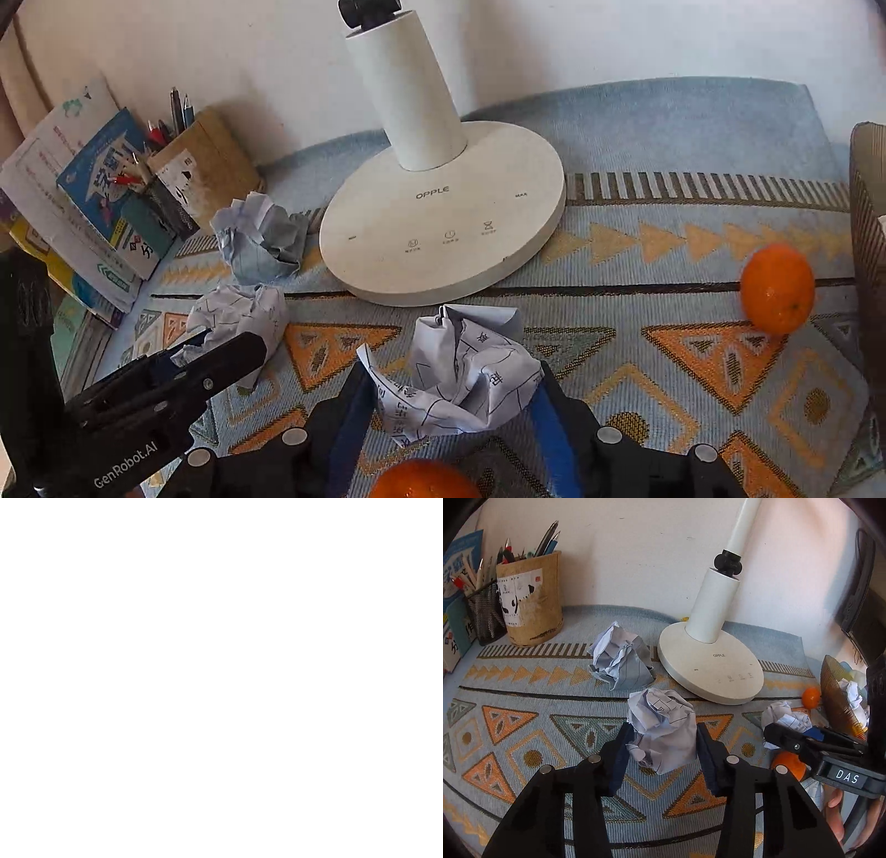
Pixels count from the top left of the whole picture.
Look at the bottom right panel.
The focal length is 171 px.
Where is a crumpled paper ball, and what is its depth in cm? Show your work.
Pixel: (664, 719)
Endpoints: (633, 730), (696, 731)
Size in pixels = sqrt((696 - 633)**2 + (731 - 730)**2) = 63 px
Actual size ~ 4.1 cm
Depth = focal length * actual size / size in pixels = 171 * 4.1 / 63 = 11.1 cm
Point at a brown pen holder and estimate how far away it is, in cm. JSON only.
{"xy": [531, 600], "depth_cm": 13.8}
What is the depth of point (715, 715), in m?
0.172
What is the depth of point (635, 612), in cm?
26.6
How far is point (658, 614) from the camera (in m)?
0.272
